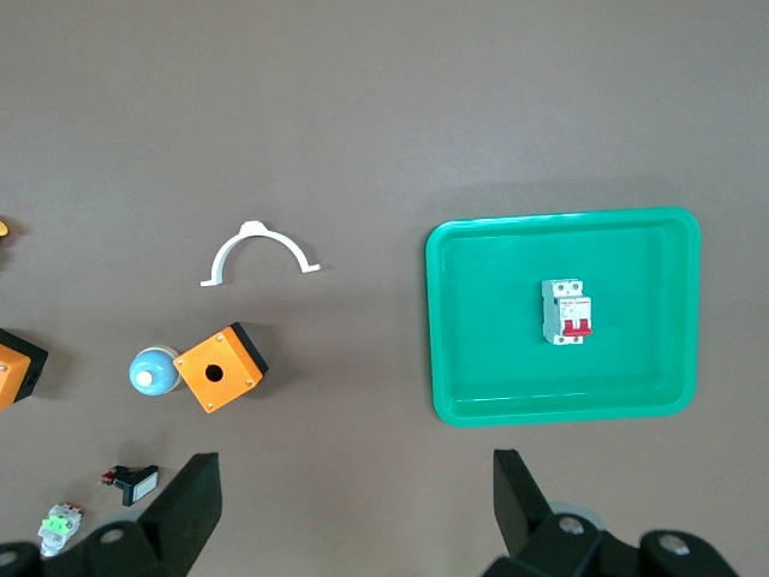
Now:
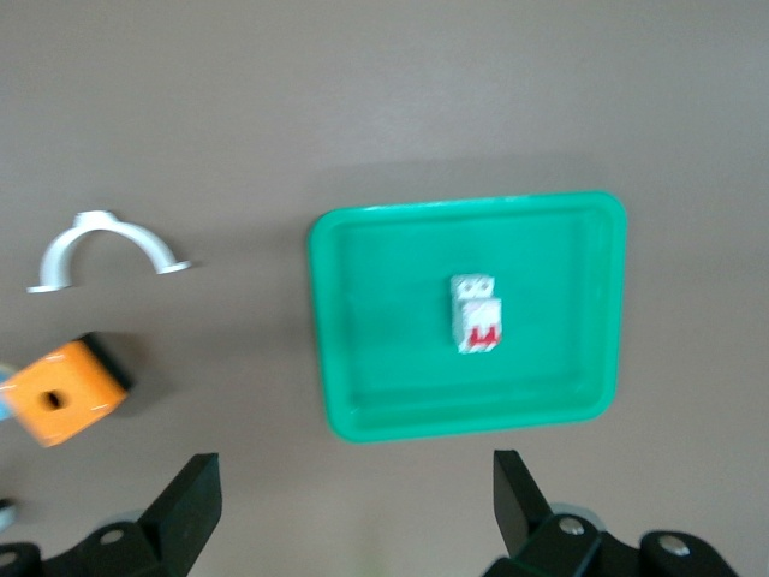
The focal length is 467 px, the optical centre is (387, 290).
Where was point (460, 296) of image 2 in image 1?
[554, 294]
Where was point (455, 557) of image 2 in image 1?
hidden
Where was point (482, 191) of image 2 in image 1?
[570, 208]
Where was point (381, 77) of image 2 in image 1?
[487, 115]
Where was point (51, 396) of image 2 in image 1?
[210, 369]
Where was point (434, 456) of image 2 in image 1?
[524, 446]
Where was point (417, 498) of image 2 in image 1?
hidden
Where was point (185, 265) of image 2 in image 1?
[318, 267]
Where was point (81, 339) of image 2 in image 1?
[231, 327]
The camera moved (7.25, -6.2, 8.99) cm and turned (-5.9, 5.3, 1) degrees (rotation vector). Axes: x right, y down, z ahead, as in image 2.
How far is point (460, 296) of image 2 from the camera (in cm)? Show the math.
Same point in image 1: (554, 294)
Lens distortion: small
With the camera's turn undone = (554, 294) rotated by (5.9, -5.3, -1) degrees = (507, 244)
Shift in y = 244 - 296 = -52 px
Pixels from centre = 244 - 290 = -46 px
Depth = (focal length * move down - pixels from centre * move ahead) / shift = (467 * (-6.2) - (-46) * 8.99) / (-52) = (-2895.4 - (-413.54)) / (-52) = -2481.86 / (-52) = 47.7 cm
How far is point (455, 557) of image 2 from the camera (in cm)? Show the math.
Same point in image 1: hidden, so can't triangulate
Depth by eye: about 61.6 cm
